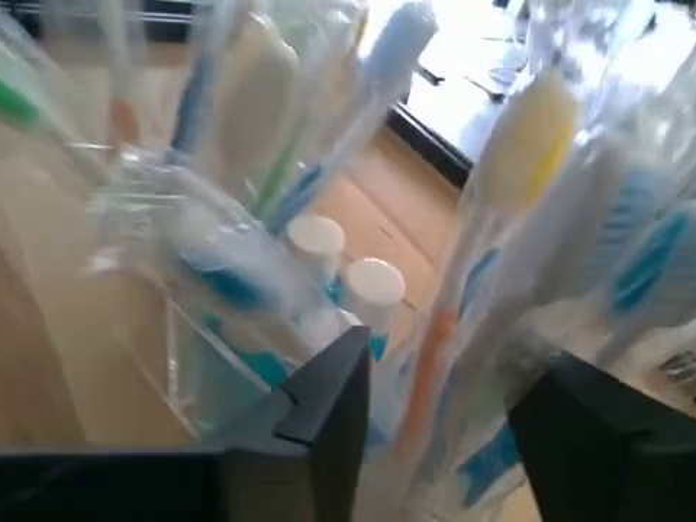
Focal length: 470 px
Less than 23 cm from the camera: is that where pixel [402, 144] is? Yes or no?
No.
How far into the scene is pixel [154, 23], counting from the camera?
Close to 47.6 cm.
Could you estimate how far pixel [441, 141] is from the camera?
The depth is 44.1 cm.
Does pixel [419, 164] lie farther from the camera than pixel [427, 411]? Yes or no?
Yes.
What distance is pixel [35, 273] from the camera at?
It's roughly 25.5 cm from the lens.
